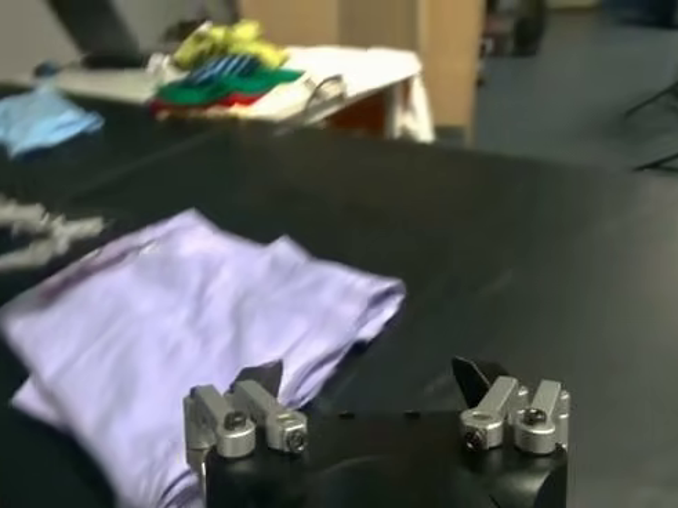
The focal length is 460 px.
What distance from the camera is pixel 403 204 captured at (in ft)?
1.671

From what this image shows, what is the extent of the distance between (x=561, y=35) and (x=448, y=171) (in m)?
5.560

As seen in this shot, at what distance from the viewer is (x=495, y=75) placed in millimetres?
3966

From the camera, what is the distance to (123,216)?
57.0 centimetres

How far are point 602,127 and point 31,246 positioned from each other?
310.5 cm

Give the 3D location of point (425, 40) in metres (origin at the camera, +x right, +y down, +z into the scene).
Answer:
(0.437, -1.068, 2.276)

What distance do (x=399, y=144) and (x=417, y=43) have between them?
1703 mm

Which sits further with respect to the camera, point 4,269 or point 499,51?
point 499,51

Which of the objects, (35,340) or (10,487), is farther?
(35,340)

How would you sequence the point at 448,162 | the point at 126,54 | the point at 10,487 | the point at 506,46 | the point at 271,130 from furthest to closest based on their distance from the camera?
the point at 506,46
the point at 126,54
the point at 271,130
the point at 448,162
the point at 10,487

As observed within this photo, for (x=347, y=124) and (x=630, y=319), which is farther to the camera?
(x=347, y=124)

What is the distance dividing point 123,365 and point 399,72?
3.473ft

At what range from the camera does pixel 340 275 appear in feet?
1.119

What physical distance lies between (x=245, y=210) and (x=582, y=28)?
6.132 meters

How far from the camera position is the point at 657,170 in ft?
6.941

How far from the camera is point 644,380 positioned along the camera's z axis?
11.10 inches

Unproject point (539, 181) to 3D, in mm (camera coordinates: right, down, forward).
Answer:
(231, -84, 519)

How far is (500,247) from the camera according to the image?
420 mm

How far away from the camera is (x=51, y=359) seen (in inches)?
12.19

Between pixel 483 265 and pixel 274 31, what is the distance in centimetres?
235.6

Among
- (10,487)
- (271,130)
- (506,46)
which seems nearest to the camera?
(10,487)

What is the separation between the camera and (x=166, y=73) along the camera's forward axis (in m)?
1.203

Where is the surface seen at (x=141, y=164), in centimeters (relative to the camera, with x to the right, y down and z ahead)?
(-30.8, -13.9, 71.5)
